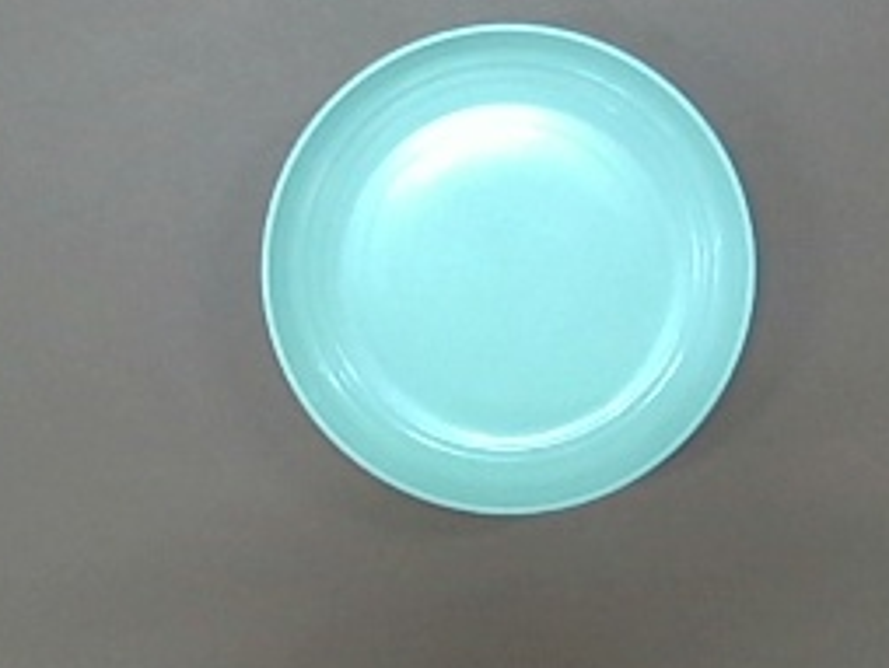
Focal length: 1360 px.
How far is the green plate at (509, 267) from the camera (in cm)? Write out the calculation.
Physical size ≈ 19.9 cm
Opposite edges: (260, 271), (757, 271)
Size in the image = 757 - 260 = 497 px
Distance = focal length · physical size / size in the image = 1360 · 19.9 / 497 = 54.5 cm
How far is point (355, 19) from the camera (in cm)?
56.0
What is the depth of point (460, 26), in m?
0.560
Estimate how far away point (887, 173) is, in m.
0.563
